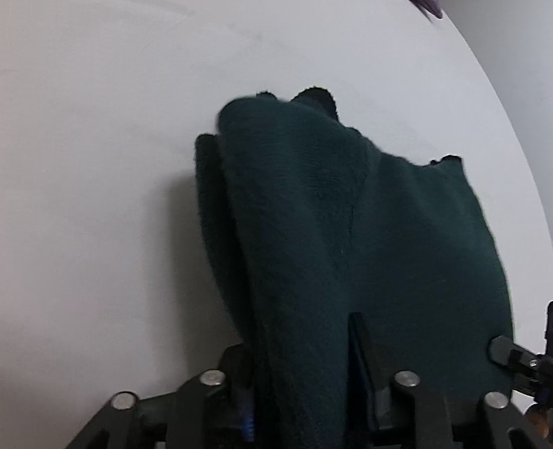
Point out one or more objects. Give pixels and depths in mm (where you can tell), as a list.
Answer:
- dark green knit garment (356, 206)
- white bed sheet (59, 147): 112 mm

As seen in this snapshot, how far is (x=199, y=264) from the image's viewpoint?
0.131 metres

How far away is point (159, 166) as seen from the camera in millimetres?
136

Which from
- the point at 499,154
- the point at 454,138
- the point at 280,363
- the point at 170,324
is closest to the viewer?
the point at 280,363

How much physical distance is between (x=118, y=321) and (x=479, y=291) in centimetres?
22.2

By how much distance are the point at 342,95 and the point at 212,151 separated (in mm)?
166

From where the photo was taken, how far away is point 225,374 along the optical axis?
84mm

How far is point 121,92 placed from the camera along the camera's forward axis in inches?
5.40

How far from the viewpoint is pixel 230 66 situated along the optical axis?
0.183m

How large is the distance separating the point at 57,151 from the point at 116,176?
1.33 inches

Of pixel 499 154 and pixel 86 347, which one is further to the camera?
pixel 499 154

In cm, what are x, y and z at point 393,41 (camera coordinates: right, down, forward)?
(16.9, -28.2, 37.8)

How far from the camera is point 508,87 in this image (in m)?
1.285

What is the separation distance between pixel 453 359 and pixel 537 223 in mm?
598

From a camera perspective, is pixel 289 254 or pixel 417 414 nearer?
pixel 417 414

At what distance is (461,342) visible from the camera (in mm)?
162

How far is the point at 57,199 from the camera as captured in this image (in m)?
0.106

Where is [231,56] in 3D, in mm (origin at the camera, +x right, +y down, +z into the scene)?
(-33, -116, 187)
